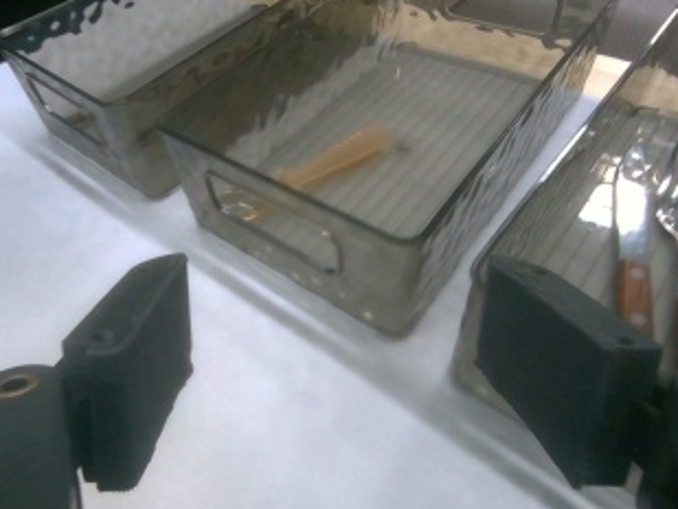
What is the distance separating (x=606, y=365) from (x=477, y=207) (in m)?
0.173

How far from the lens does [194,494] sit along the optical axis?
0.643ft

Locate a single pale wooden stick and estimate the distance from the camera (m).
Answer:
[332,161], 0.307 m

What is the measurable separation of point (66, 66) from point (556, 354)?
40.5cm

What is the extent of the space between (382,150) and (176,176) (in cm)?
14.0

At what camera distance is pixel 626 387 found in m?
0.071

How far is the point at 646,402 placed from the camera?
0.237ft

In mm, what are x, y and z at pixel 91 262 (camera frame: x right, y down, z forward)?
(-152, 5, 278)

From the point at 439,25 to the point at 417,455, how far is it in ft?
1.091

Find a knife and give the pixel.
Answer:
(633, 224)

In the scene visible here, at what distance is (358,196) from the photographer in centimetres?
30.2

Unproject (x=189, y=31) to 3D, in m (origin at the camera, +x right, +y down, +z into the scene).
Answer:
(-0.141, -0.211, 0.437)

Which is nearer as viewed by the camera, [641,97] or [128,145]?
[128,145]

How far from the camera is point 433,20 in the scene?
1.289ft

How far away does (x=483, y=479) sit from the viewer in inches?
7.86

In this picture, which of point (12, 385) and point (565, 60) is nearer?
point (12, 385)

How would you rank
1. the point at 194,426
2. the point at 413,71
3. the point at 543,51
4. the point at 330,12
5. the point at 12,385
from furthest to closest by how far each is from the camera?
the point at 413,71
the point at 543,51
the point at 330,12
the point at 194,426
the point at 12,385

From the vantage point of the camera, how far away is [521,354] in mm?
88

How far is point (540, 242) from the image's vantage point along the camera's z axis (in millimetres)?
272
